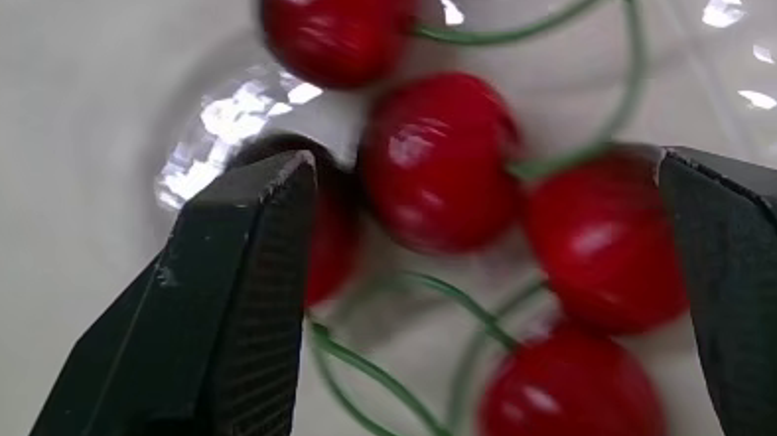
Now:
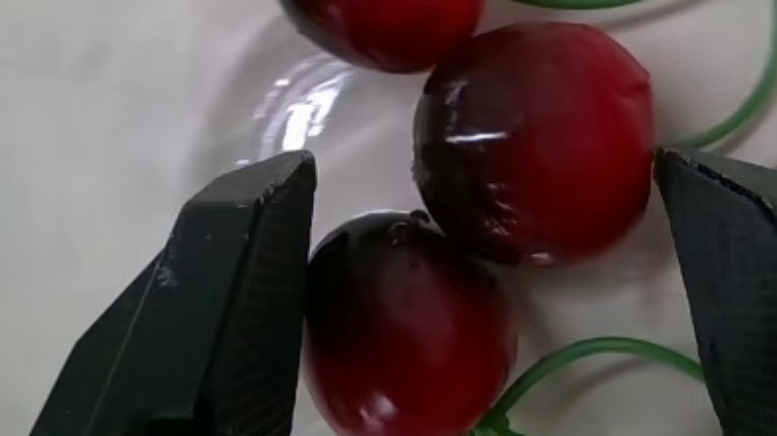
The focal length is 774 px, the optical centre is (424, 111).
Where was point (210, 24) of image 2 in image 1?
[179, 53]
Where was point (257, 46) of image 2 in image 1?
[215, 72]
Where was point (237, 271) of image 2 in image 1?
on the gripper
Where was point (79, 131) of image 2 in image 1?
[63, 133]
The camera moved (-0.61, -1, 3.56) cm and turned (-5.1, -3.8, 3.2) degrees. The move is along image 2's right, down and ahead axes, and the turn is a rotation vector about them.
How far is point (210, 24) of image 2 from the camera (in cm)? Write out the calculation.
Match in image 1: (179, 53)
Lens distortion: small
Corrected for the turn = (179, 53) rotated by (5.1, 3.8, -3.2) degrees = (228, -3)
Shift in y = -3 − 24 = -27 px
Pixels from centre = -3 − 111 = -114 px
Depth = (focal length × move down − pixels from centre × move ahead) ÷ shift = (774 × (-1) − (-114) × 3.56) ÷ (-27) = (-774 − (-405.84)) ÷ (-27) = -368.16 ÷ (-27) = 13.6 cm
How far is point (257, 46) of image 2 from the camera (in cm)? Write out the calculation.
Match in image 1: (215, 72)
Lens distortion: small
Corrected for the turn = (215, 72) rotated by (5.1, 3.8, -3.2) degrees = (264, 14)
Shift in y = 14 − 46 = -32 px
Pixels from centre = 14 − 111 = -97 px
Depth = (focal length × move down − pixels from centre × move ahead) ÷ shift = (774 × (-1) − (-97) × 3.56) ÷ (-32) = (-774 − (-345.32)) ÷ (-32) = -428.68 ÷ (-32) = 13.4 cm
